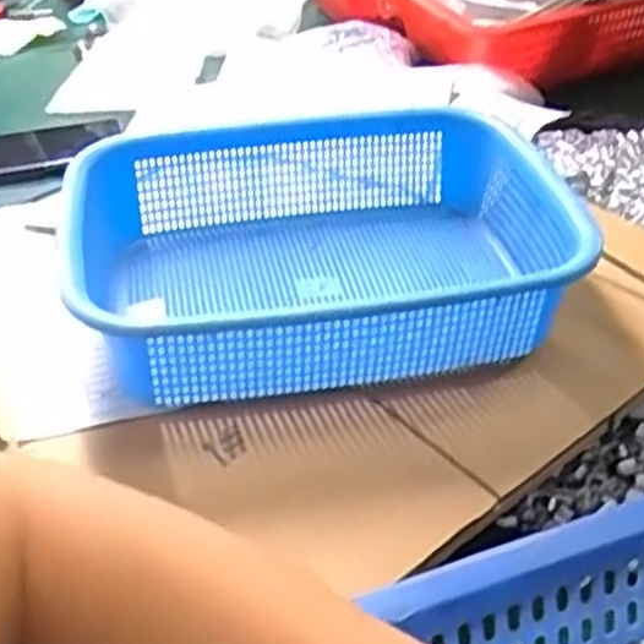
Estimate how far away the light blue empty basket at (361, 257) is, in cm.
54.0
